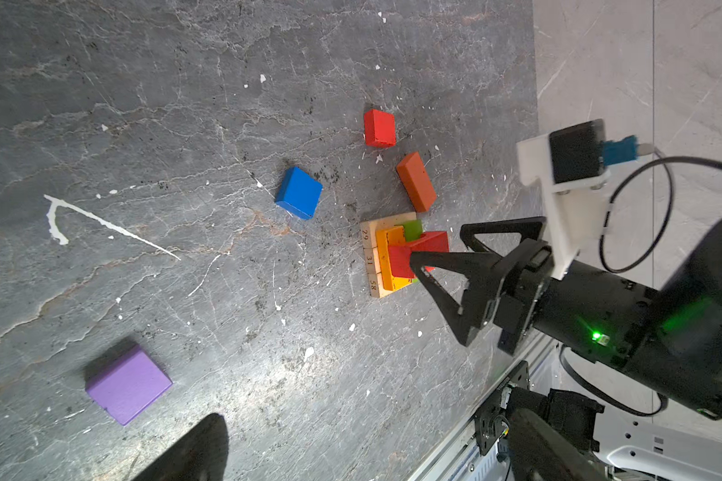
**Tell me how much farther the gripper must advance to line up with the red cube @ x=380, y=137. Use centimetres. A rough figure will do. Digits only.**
26

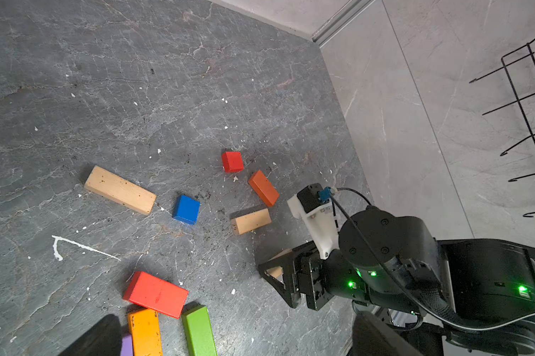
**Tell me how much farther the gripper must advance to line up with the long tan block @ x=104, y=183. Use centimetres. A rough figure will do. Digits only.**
19

